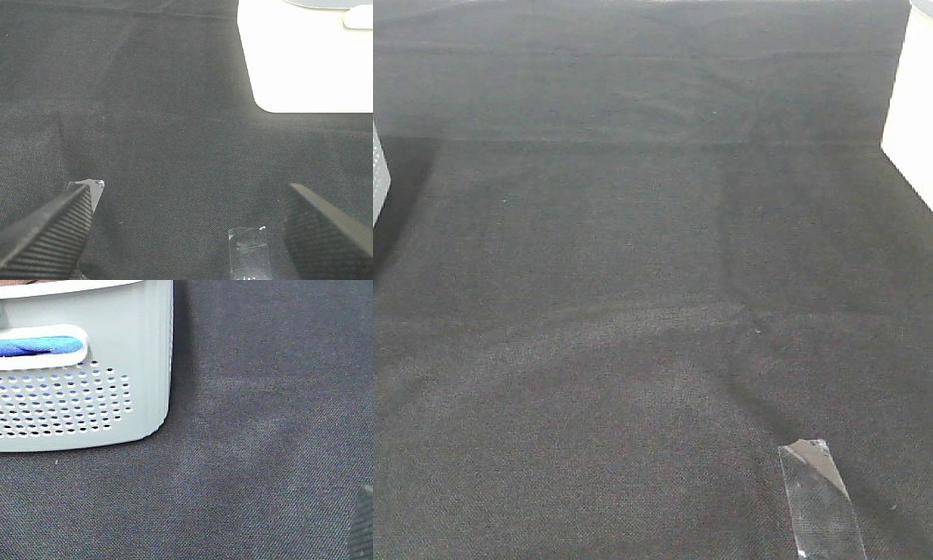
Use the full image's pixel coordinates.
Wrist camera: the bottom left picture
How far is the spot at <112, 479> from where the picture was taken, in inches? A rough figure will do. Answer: I'd estimate 16 in.
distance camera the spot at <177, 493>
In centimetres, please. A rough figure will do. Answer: 40 cm, roughly.
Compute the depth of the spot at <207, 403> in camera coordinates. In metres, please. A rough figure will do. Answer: 0.46 m, roughly.
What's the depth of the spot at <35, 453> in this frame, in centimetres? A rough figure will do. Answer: 42 cm from the camera.
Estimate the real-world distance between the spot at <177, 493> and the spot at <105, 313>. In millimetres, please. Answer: Close to 175 mm.
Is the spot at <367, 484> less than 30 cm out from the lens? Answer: no
